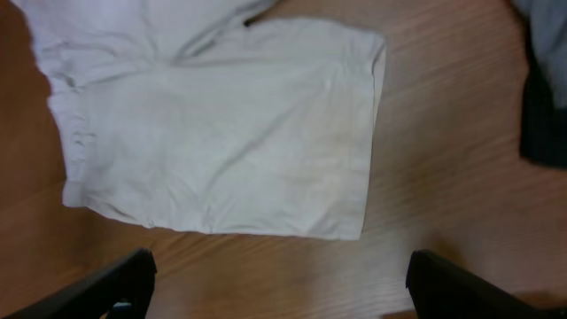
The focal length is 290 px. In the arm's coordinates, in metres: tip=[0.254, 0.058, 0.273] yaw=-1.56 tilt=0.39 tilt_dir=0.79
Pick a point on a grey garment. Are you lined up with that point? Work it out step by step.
Grey garment: pixel (552, 60)
Where the gripper would land: (344, 153)
Error right in the image: about 0.196 m
Error up in the image: about 0.102 m
Image right, in the arm's axes = (cos(yaw), sin(yaw)) = (cos(-1.56), sin(-1.56)) = (0.011, -1.000)
Image up, in the arm's axes = (-sin(yaw), cos(yaw)) = (1.000, 0.011)
Move = error right * image right + error up * image up = 0.196 * (0.011, -1.000) + 0.102 * (1.000, 0.011) = (0.104, -0.195) m
Goal = tip + move = (0.254, 0.058) + (0.104, -0.195) = (0.358, -0.137) m
Length of the move = sqrt(0.104^2 + (-0.195)^2) = 0.221 m
Lined up (within 0.02 m)? 0.221 >= 0.02, so no
